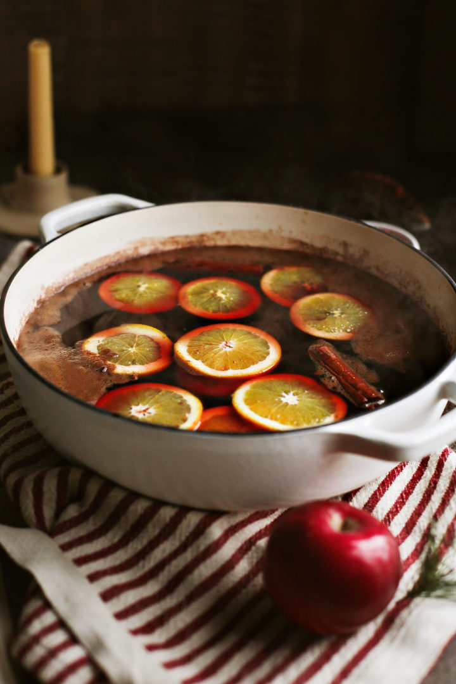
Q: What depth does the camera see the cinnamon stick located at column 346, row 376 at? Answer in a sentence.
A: The cinnamon stick located at column 346, row 376 sits about 75.0 centimetres away.
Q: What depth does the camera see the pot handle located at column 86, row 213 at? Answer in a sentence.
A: The pot handle located at column 86, row 213 sits about 88.7 centimetres away.
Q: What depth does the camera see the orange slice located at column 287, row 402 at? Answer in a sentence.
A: The orange slice located at column 287, row 402 sits about 72.4 centimetres away.
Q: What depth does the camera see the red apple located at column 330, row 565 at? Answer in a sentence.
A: The red apple located at column 330, row 565 sits about 62.7 centimetres away.
